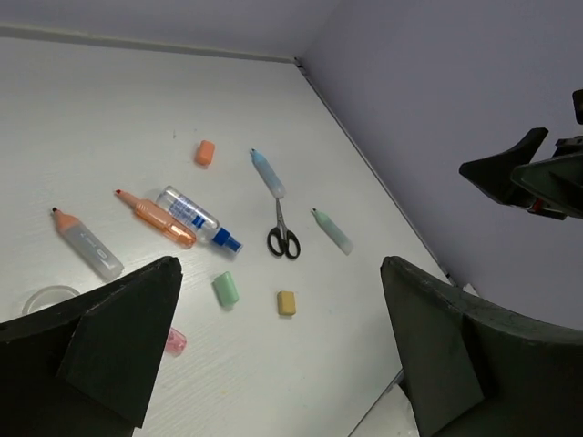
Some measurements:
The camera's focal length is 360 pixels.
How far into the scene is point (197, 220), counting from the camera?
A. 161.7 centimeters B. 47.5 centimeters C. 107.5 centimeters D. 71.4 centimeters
B
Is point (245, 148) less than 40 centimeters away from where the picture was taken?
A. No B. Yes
A
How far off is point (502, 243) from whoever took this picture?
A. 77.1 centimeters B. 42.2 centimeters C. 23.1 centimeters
A
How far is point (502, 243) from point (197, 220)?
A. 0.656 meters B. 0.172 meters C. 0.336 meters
A
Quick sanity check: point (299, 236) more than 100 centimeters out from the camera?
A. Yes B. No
B
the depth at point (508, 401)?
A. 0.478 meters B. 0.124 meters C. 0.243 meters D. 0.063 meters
D
